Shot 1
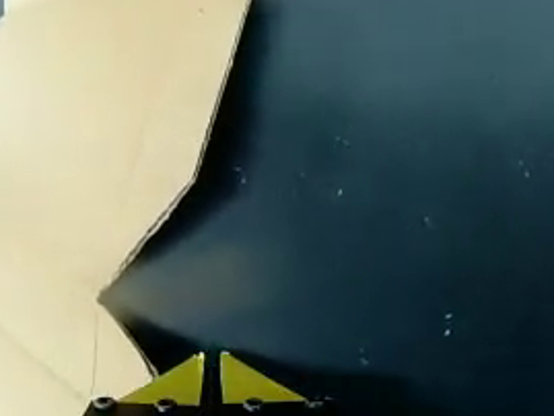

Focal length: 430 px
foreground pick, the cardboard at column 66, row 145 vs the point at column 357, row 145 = point at column 357, row 145
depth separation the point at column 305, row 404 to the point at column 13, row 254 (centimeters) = 8.4
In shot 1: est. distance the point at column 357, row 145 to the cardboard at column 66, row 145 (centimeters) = 11.4
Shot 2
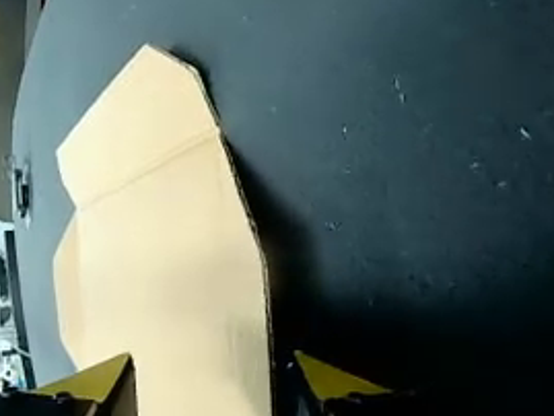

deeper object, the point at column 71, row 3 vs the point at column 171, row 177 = point at column 71, row 3
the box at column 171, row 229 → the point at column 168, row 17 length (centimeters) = 8.5
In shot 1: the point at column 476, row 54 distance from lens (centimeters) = 9.5
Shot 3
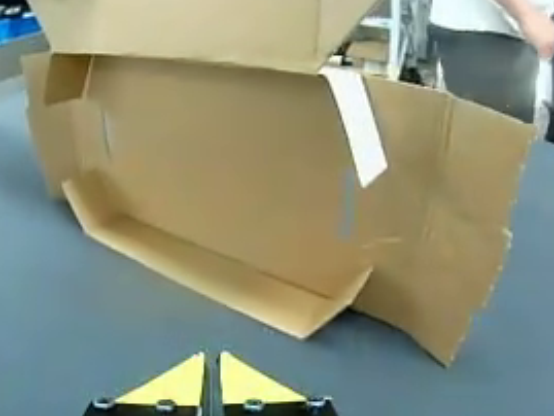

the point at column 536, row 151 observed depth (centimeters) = 49.0
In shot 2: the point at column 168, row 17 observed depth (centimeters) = 15.9
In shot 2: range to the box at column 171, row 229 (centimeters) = 15.7
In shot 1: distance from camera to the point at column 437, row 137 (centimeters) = 9.7
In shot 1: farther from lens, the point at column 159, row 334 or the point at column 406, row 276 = point at column 159, row 334
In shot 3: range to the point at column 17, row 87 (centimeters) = 172.3
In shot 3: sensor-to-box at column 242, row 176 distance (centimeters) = 25.4
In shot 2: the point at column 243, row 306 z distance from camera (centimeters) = 12.1
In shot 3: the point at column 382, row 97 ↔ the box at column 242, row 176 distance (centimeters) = 10.0
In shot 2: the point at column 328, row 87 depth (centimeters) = 9.7
